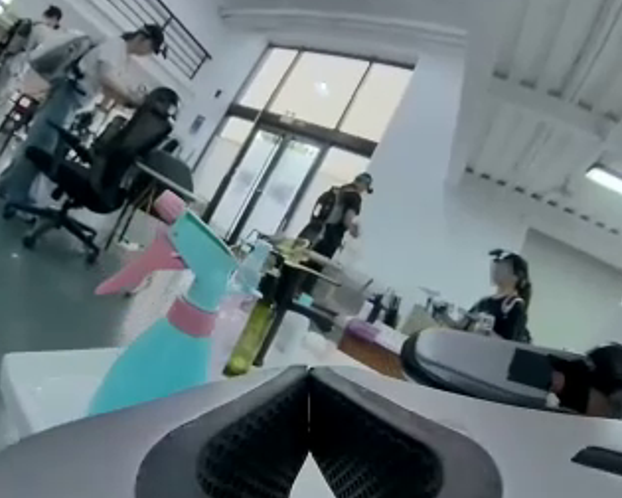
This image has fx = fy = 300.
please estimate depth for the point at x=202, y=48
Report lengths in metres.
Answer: 4.78 metres.
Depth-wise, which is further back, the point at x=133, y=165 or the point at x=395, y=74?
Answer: The point at x=395, y=74.
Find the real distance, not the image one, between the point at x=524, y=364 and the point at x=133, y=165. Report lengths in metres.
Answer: 1.87 metres.
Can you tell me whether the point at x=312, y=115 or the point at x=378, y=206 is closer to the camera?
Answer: The point at x=378, y=206.
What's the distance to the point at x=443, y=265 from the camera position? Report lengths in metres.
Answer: 3.59 metres.
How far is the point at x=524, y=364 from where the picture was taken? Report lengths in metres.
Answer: 0.13 metres.
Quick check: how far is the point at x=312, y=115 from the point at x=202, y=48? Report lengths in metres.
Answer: 2.64 metres.
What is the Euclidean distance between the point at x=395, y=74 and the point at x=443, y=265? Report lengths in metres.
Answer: 3.18 metres.
